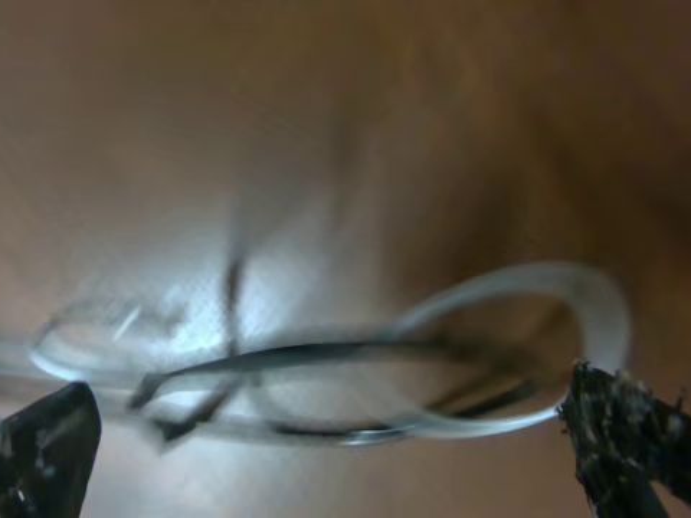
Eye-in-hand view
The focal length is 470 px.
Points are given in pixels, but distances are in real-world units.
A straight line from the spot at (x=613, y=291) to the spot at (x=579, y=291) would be one centimetre long.
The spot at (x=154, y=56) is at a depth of nineteen centimetres.
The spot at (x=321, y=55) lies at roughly eighteen centimetres from the camera.
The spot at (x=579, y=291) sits seventeen centimetres from the camera.
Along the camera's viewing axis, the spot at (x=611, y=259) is seventeen centimetres out.
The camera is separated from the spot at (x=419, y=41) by seventeen centimetres.
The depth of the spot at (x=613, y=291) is seventeen centimetres.
